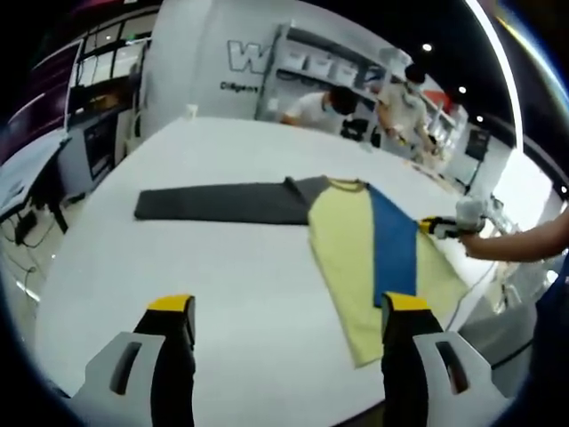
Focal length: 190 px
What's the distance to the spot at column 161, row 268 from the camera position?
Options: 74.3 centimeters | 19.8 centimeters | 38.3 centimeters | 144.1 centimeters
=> 19.8 centimeters
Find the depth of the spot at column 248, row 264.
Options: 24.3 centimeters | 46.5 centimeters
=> 24.3 centimeters
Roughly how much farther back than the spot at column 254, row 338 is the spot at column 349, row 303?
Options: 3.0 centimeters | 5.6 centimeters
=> 5.6 centimeters
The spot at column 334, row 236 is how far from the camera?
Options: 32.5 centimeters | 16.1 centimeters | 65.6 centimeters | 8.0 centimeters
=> 32.5 centimeters
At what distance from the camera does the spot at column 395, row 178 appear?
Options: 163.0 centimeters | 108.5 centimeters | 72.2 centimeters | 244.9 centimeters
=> 72.2 centimeters
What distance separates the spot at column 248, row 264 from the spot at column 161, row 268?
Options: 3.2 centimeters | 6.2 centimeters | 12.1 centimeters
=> 12.1 centimeters
